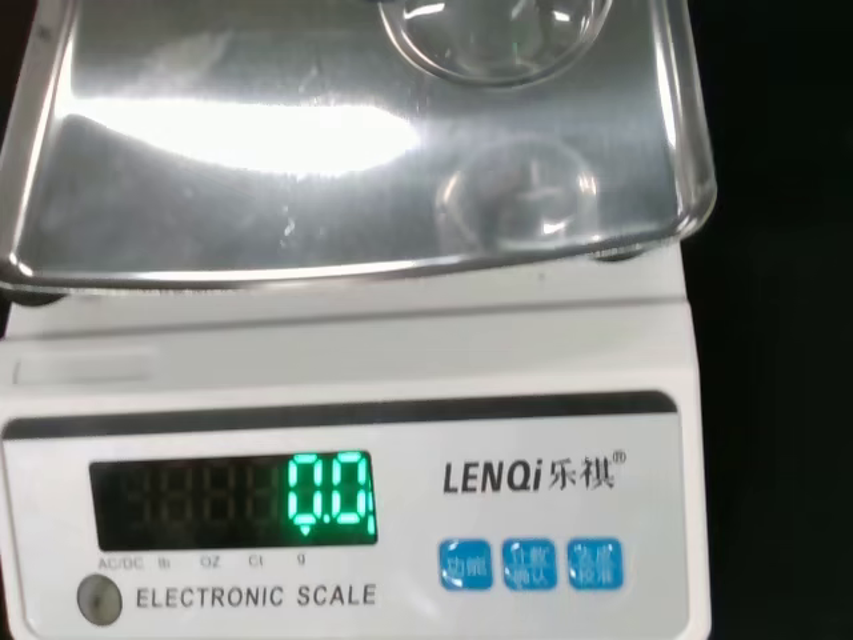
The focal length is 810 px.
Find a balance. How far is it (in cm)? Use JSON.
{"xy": [348, 446], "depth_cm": 21.1}
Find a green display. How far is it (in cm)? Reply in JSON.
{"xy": [307, 499], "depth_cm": 21.3}
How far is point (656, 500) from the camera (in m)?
0.201
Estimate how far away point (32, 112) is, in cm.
22.9
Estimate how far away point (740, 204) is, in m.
0.268
